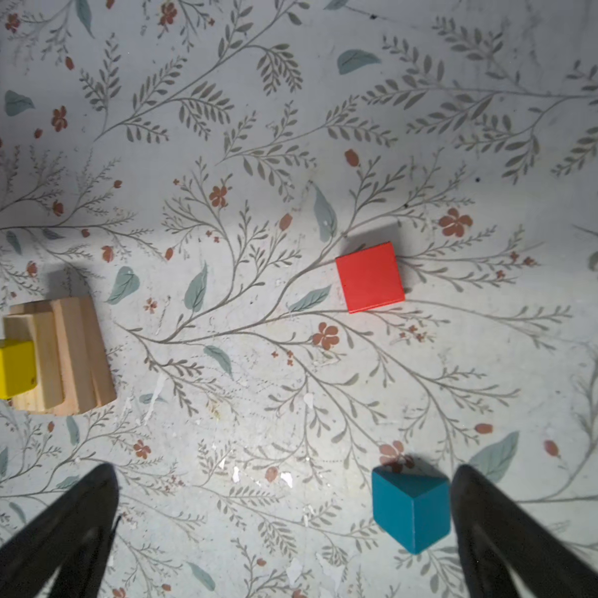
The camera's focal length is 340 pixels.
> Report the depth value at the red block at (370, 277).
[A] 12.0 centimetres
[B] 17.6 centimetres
B
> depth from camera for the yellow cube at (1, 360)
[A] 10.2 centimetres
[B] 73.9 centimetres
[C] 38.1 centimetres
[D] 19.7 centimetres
D
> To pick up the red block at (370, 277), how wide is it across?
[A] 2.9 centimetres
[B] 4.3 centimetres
A
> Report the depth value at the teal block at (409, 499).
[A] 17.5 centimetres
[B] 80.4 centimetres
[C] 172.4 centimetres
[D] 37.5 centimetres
A
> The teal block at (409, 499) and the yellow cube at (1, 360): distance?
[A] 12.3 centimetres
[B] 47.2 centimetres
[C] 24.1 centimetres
C
